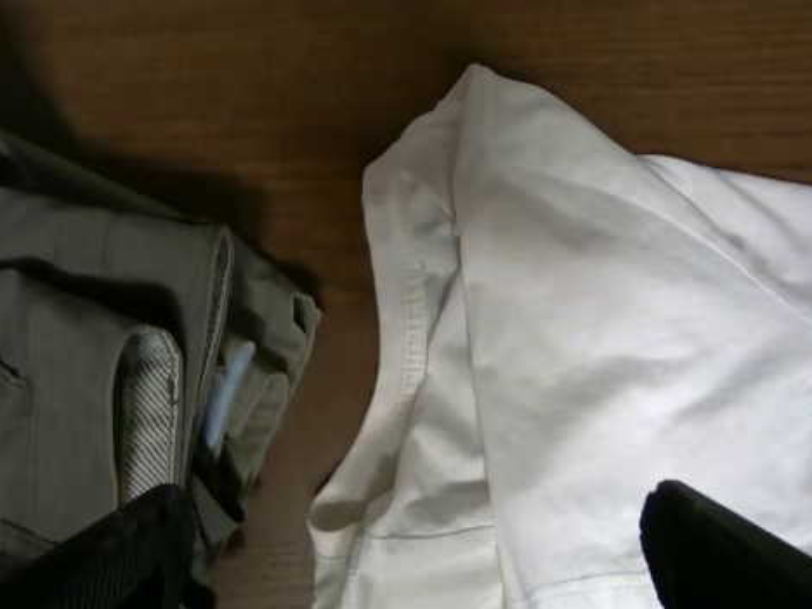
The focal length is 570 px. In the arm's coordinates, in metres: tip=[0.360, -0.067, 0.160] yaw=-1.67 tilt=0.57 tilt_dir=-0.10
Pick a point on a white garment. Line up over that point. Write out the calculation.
White garment: pixel (667, 320)
Where the gripper would land: (416, 425)
Error right in the image ≈ 0.112 m
Error up in the image ≈ 0.048 m
Image right, in the arm's axes = (cos(yaw), sin(yaw)) = (cos(-1.67), sin(-1.67)) = (-0.099, -0.995)
Image up, in the arm's axes = (-sin(yaw), cos(yaw)) = (0.995, -0.099)
Move = error right * image right + error up * image up = 0.112 * (-0.099, -0.995) + 0.048 * (0.995, -0.099) = (0.037, -0.116) m
Target = tip + move = (0.360, -0.067) + (0.037, -0.116) = (0.397, -0.183) m
Distance to move = sqrt(0.037^2 + (-0.116)^2) = 0.122 m
Lined up before moving (within 0.02 m)? 0.122 >= 0.02, so no
